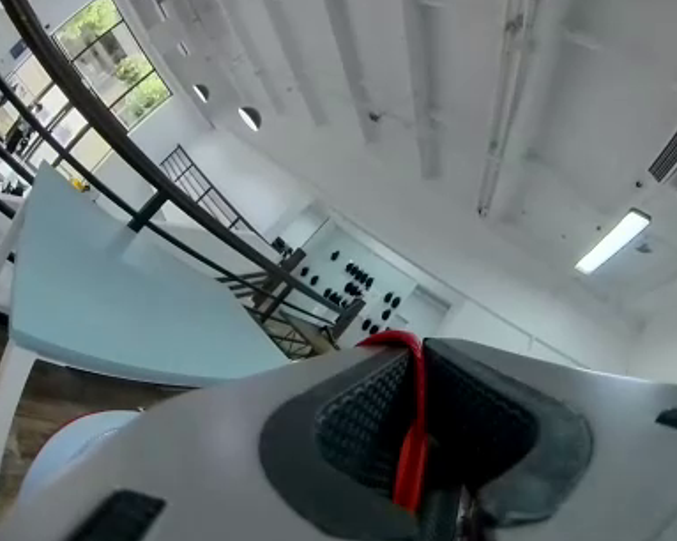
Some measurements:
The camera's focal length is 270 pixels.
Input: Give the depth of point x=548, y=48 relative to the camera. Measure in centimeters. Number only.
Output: 120
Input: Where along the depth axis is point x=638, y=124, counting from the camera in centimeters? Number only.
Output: 108
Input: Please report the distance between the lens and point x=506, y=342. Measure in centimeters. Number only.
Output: 349
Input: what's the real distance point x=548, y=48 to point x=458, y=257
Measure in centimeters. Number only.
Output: 327
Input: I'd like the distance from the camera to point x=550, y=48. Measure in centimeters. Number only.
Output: 120
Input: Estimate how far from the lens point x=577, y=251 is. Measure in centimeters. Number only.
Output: 292
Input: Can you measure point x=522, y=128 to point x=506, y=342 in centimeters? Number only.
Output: 306
